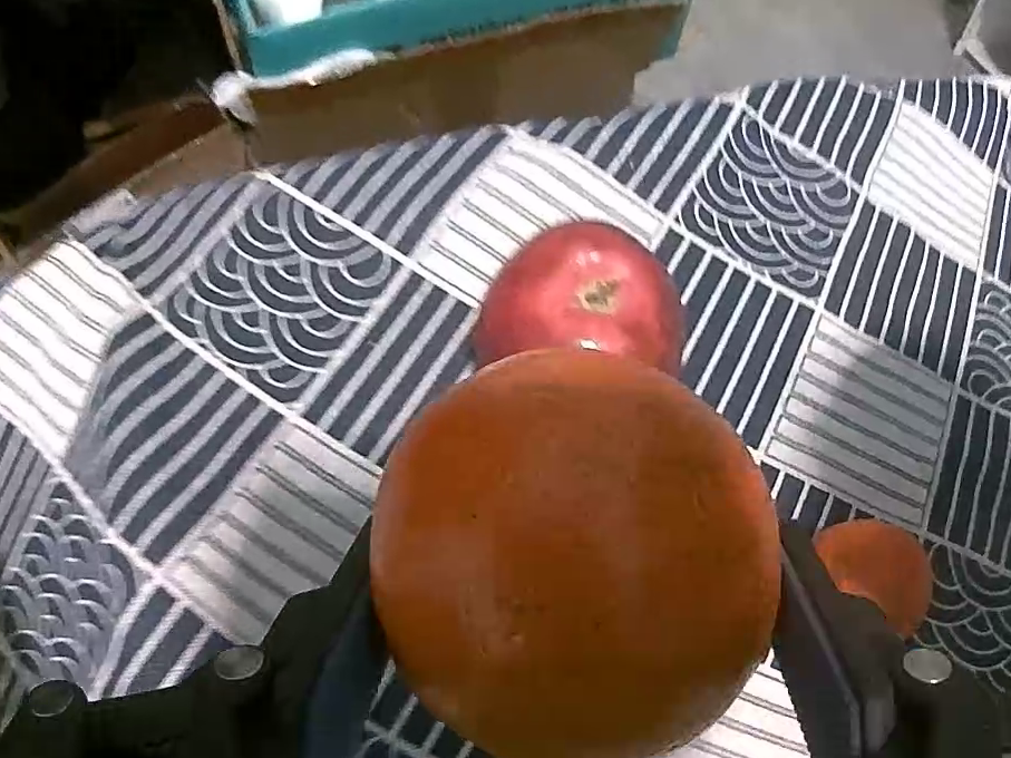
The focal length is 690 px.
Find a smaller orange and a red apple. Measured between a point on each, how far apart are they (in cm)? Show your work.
Smaller orange: at (876, 562), depth: about 18.9 cm
Red apple: at (585, 285), depth: about 19.9 cm
Gap across the image: about 12.3 cm
Depth gap = 19.9 - 18.9 = 1.0 cm
Total distance = sqrt(gap across the image^2 + depth gap^2) = sqrt(12.3^2 + 1.0^2) = 12.3 cm
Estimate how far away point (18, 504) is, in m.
0.186
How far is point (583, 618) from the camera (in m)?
0.078
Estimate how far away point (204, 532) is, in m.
0.187
